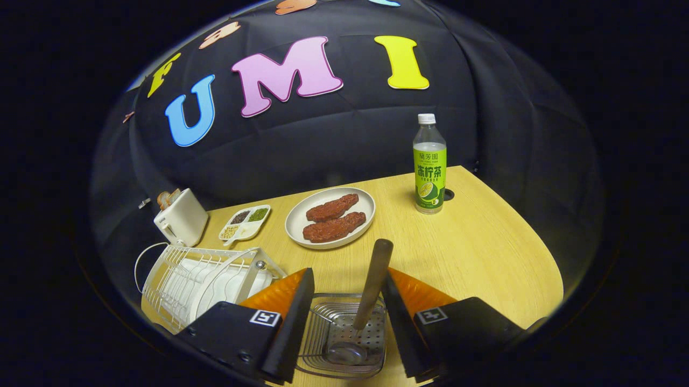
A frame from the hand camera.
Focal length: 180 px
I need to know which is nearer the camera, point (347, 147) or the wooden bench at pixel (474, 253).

the wooden bench at pixel (474, 253)

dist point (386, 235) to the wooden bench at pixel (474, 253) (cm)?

16.3 centimeters

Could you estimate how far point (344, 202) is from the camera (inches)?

16.1 inches

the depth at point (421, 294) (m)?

0.091 meters

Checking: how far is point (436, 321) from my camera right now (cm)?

5.6 centimeters

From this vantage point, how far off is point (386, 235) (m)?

0.308 meters

